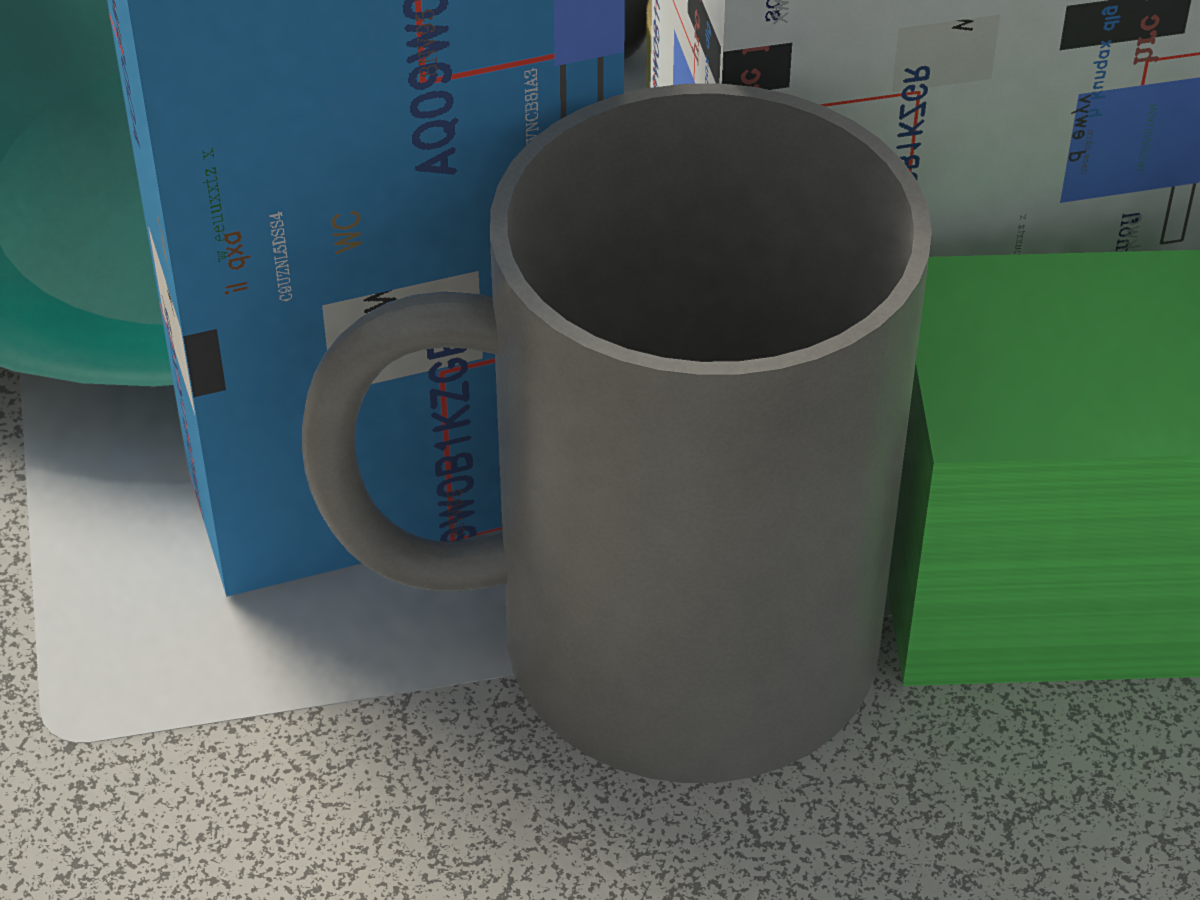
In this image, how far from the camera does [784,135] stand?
0.465 metres

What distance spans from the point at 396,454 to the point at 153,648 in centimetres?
6.4

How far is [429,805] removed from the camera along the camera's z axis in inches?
19.25

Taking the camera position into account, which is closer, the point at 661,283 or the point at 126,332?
the point at 661,283

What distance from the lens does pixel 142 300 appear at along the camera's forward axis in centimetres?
58.2

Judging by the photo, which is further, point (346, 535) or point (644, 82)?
point (644, 82)

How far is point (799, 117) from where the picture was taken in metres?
0.460

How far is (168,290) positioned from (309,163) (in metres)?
0.046

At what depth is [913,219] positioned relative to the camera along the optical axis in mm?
438

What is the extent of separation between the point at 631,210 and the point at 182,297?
86 mm

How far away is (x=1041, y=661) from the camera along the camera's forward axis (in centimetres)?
50.5

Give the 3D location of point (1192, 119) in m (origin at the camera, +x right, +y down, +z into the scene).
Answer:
(0.118, -0.066, 0.499)

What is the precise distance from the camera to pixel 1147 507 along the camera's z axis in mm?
472

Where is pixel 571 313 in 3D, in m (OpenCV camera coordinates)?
(-0.006, -0.026, 0.488)

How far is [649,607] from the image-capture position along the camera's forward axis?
0.456 m

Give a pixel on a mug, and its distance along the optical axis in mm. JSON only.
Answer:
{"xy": [668, 477], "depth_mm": 430}

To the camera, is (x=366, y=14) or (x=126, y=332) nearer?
(x=366, y=14)

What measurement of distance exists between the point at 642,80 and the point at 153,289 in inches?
5.59
